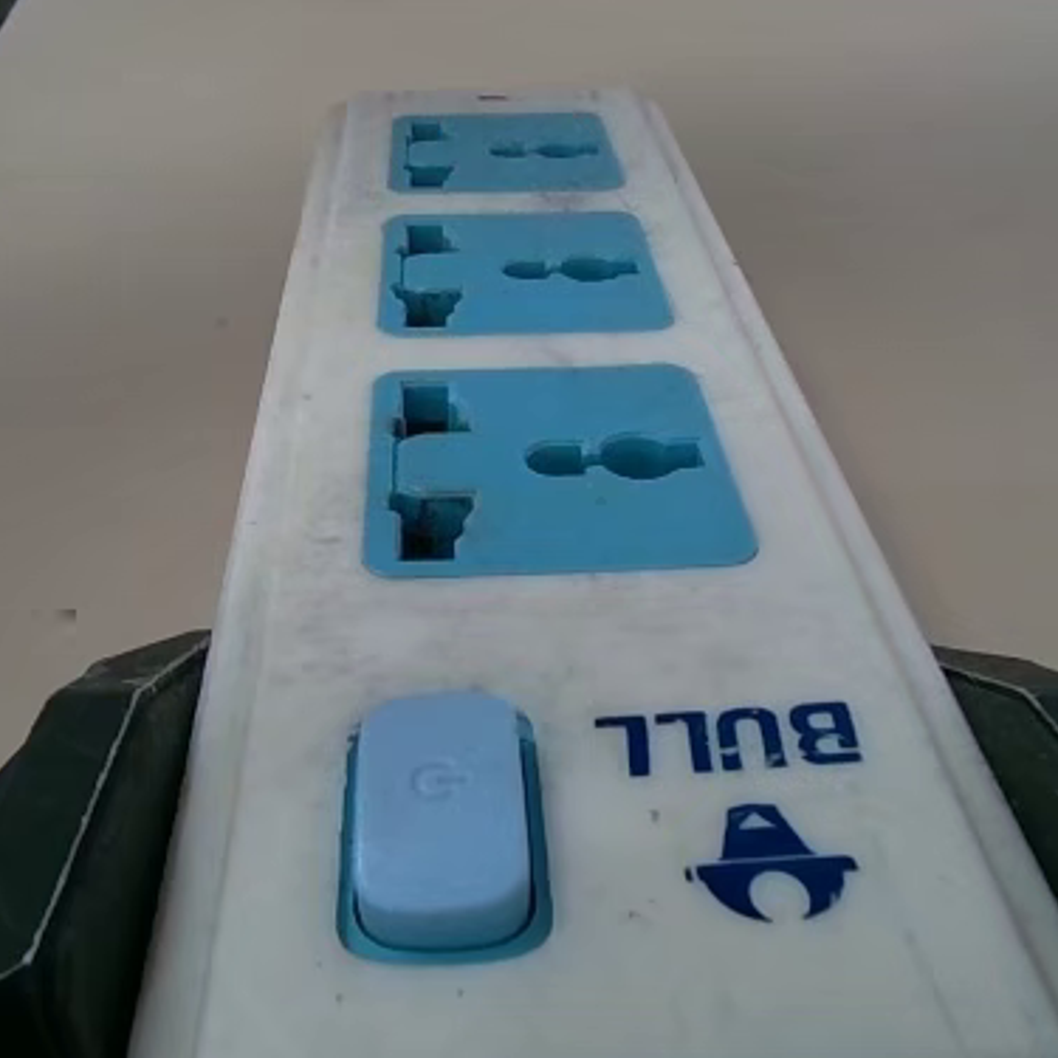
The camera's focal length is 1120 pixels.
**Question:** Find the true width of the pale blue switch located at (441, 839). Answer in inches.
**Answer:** 0.4 inches.

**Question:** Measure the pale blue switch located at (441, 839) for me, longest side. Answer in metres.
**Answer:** 0.016 metres.

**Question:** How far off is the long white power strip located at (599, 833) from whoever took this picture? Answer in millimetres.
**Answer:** 70 millimetres.

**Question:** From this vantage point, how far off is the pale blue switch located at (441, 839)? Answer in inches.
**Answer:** 2.6 inches.

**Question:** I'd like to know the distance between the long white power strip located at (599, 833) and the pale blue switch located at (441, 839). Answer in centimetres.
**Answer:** 1.0 centimetres.

